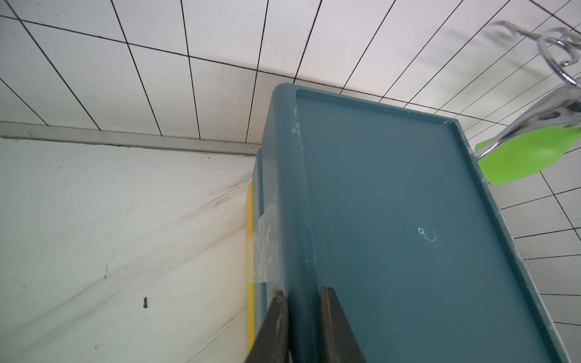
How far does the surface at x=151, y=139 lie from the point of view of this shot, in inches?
12.7 inches

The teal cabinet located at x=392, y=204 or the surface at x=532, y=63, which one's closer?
The teal cabinet located at x=392, y=204

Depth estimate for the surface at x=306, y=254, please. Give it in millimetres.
89 millimetres

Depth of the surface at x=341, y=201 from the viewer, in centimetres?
12.1 centimetres

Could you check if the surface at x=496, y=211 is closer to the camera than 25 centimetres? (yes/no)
Yes

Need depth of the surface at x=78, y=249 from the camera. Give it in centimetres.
23.7 centimetres

